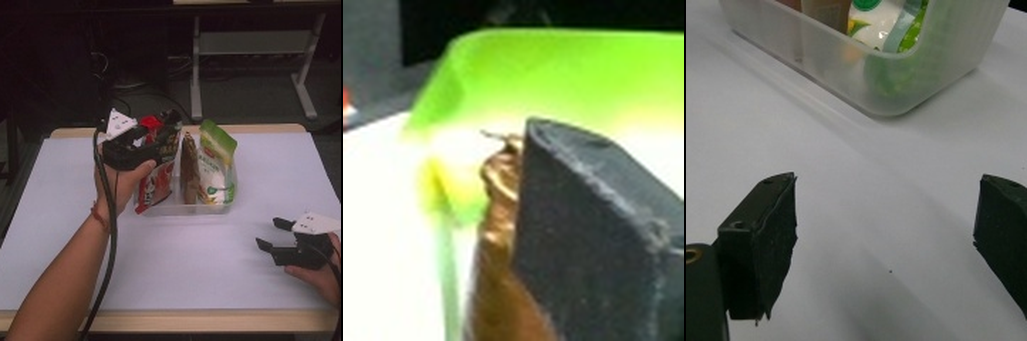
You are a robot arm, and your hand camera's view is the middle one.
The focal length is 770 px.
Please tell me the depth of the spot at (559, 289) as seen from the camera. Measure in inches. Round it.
4in.

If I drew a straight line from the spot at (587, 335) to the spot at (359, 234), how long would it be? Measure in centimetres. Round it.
32cm.

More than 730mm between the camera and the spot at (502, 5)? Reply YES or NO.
YES.

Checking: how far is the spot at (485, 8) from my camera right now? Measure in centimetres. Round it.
167cm.

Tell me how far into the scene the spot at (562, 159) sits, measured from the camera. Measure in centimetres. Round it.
10cm.

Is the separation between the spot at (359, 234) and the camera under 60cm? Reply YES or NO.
YES.

